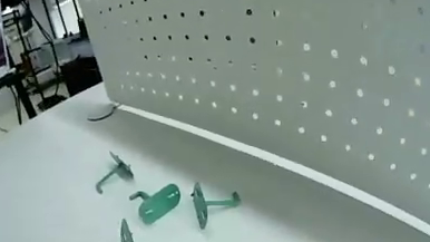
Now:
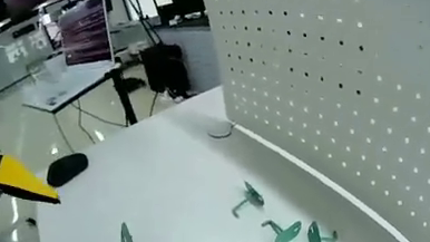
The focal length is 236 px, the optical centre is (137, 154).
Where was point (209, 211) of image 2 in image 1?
[72, 191]
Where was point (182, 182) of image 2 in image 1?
[50, 167]
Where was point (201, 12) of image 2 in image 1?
hidden
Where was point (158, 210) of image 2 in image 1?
[22, 198]
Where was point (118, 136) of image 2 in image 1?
[6, 136]
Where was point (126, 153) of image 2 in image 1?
[9, 150]
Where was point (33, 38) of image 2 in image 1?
out of view
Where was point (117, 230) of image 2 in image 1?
out of view
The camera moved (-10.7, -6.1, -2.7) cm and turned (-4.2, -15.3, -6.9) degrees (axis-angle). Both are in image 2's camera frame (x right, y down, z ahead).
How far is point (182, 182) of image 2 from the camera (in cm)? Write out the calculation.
In image 1: (50, 167)
Lens distortion: too large to triangulate
Depth: about 37.3 cm
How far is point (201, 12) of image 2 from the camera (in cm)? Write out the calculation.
In image 1: hidden, so can't triangulate
Depth: about 234.2 cm
